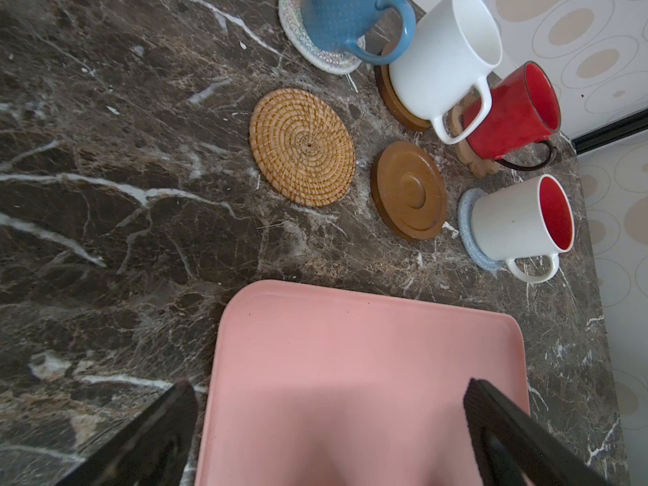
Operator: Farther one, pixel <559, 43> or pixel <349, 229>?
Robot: pixel <559, 43>
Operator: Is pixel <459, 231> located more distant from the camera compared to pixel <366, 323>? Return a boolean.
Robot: True
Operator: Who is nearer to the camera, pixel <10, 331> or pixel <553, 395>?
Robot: pixel <10, 331>
